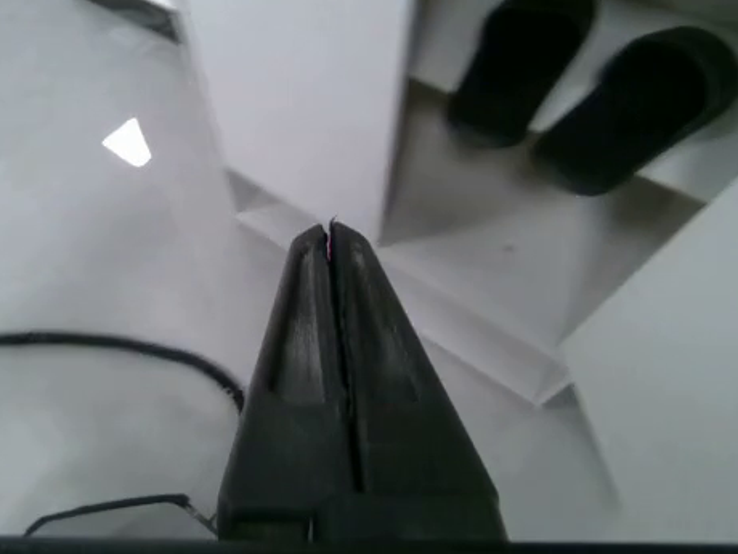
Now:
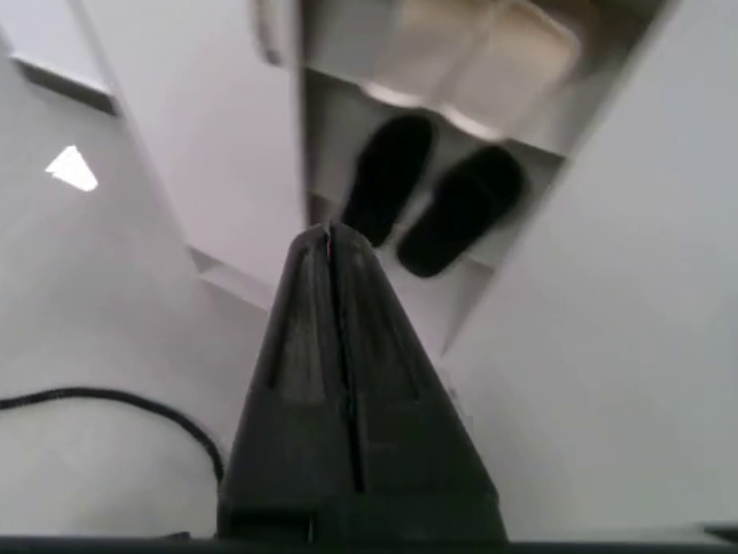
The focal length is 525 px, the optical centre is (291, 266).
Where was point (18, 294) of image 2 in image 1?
[22, 216]
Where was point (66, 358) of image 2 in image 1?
[64, 294]
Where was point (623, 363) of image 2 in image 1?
out of view
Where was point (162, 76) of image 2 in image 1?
out of view
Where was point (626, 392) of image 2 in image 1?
out of view
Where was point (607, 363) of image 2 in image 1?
out of view
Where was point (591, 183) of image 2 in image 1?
out of view
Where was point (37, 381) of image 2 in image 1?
[26, 316]
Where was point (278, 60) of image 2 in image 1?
out of view
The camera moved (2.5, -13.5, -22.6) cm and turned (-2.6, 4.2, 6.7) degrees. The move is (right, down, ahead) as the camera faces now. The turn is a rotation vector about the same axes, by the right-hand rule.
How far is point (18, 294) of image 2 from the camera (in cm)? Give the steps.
Match in image 1: (22, 216)
Lens distortion: small
With the camera's turn undone = (22, 216) rotated by (2.6, -4.2, -6.7) degrees = (-35, 225)
Parallax in y = 225 - 294 = -69 px
Pixels from centre = 225 - 266 = -41 px
Depth = (focal length · move down - pixels from centre · move ahead) / parallax = (525 · (-13.5) - (-41) · (-22.6)) / (-69) = (-7087.5 - 926.6) / (-69) = -8014.1 / (-69) = 116.1 cm
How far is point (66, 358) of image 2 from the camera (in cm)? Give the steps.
Match in image 1: (64, 294)
Lens distortion: small
With the camera's turn undone = (64, 294) rotated by (2.6, -4.2, -6.7) degrees = (21, 300)
Parallax in y = 300 - 358 = -58 px
Pixels from centre = 300 - 266 = 34 px
Depth = (focal length · move down - pixels from centre · move ahead) / parallax = (525 · (-13.5) - 34 · (-22.6)) / (-58) = (-7087.5 - (-768.4)) / (-58) = -6319.1 / (-58) = 109.0 cm
